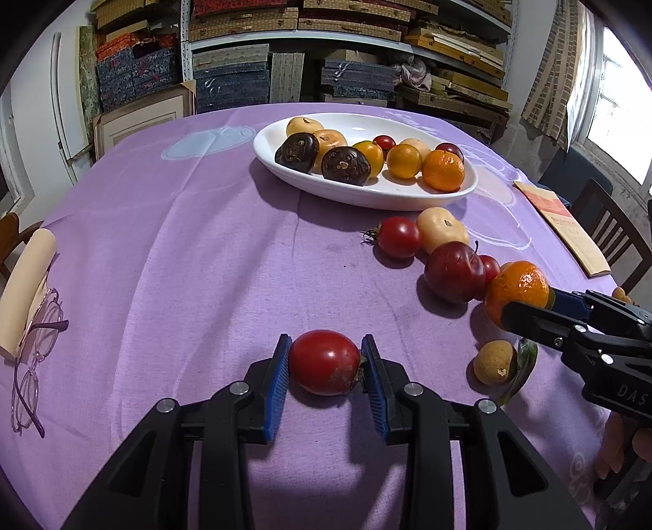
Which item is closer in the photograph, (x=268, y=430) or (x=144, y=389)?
(x=268, y=430)

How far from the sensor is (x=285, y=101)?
1073mm

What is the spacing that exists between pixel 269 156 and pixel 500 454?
0.902ft

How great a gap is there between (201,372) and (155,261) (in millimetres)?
102

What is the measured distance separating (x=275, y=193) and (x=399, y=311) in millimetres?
157

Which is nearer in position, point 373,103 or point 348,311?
point 348,311

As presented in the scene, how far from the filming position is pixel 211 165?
26.9 centimetres

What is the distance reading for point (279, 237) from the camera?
0.185 meters

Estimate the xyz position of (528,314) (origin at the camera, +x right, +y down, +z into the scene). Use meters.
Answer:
(0.106, 0.019, 0.100)

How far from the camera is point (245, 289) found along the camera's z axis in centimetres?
15.2

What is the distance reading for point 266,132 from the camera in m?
0.256

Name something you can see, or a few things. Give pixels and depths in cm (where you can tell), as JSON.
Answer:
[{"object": "wooden chair", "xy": [611, 235]}, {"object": "rolled paper", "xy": [27, 281]}, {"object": "red tomato", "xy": [324, 363], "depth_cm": 9.7}]

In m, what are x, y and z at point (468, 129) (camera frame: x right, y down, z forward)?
(0.872, -0.914, 1.163)

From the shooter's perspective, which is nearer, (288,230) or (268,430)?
(268,430)

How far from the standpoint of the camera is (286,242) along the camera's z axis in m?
0.182

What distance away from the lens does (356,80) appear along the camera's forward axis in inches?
39.70

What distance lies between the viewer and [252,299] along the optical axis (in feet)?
0.484

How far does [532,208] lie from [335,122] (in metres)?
0.334
